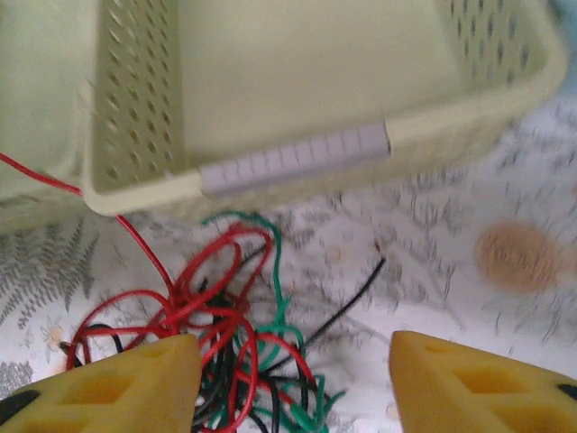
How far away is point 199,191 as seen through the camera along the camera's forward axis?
0.151 meters

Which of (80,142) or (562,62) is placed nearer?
(562,62)

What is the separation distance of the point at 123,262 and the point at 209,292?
100mm

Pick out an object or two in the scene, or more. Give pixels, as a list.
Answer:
- red cable (212,298)

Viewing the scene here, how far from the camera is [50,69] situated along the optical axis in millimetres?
324

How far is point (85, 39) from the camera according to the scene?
197mm

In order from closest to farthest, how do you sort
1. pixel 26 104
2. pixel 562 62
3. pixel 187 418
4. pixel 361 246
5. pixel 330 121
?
pixel 187 418 < pixel 562 62 < pixel 361 246 < pixel 330 121 < pixel 26 104

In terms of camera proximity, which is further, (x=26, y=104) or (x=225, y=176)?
(x=26, y=104)

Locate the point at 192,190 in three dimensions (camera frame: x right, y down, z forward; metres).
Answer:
(-0.043, -0.011, 0.152)

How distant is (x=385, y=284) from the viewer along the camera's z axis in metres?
0.199

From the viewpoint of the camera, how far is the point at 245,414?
16.5 cm

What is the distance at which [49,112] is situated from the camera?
310 millimetres

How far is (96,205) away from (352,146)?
12.0 cm

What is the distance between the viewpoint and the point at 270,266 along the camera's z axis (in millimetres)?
221

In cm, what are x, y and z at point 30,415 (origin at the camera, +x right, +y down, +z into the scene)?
(-4.3, 3.3, 5.8)

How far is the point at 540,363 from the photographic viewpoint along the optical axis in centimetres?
17.0

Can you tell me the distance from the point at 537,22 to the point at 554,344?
0.476 ft

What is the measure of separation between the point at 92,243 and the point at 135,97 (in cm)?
11.8
